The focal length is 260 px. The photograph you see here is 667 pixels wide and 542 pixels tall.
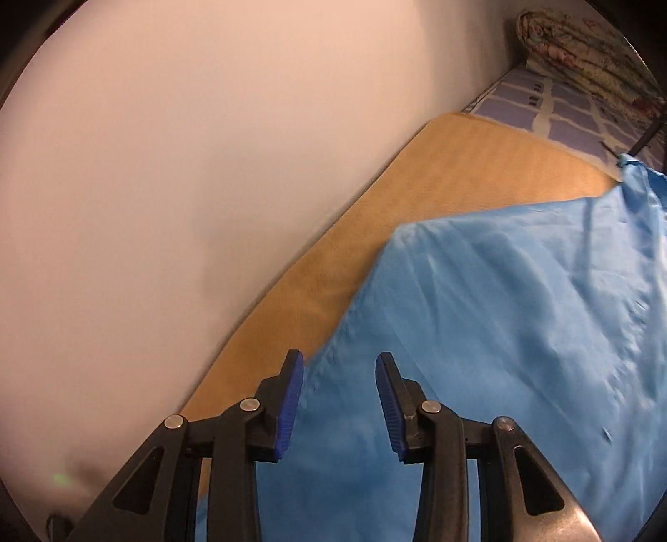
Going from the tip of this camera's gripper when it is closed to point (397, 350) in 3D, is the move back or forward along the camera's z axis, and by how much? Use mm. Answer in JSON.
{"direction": "forward", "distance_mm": 30}

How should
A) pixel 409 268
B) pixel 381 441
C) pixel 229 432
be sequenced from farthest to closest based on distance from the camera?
pixel 409 268, pixel 381 441, pixel 229 432

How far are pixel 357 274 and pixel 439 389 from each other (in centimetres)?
11.8

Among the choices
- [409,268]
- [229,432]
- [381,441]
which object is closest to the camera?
[229,432]

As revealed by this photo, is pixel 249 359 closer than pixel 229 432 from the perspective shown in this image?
No

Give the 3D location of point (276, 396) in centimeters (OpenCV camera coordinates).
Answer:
(-2.0, 3.9, 8.4)

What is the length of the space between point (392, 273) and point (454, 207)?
93 mm

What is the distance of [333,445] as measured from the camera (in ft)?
0.455

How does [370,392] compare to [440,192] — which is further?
[440,192]

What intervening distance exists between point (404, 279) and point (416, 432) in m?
0.127

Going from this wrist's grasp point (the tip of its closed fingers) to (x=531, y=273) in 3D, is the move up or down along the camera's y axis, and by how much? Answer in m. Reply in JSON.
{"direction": "up", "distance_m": 0.047}

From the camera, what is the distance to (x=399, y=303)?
0.570 ft

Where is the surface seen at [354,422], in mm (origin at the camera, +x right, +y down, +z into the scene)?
(14, 85, 144)

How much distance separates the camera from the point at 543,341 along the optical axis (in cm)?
11.8

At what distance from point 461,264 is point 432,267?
0.023 metres

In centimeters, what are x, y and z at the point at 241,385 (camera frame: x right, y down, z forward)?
(-8.2, 8.8, 20.8)

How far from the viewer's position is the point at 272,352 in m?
0.213

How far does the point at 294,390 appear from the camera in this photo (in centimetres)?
9.4

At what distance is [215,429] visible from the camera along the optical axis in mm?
70

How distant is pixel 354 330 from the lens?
176mm

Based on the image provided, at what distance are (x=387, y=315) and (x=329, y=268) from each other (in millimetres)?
81

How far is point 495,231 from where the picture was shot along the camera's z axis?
17.1 cm

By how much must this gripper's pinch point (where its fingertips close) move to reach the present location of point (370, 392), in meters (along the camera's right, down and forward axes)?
(0.023, 0.030, 0.023)

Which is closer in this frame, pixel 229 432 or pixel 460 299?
pixel 229 432

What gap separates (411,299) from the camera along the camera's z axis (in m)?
0.171

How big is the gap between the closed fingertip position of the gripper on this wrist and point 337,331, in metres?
0.054

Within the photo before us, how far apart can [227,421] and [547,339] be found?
175 millimetres
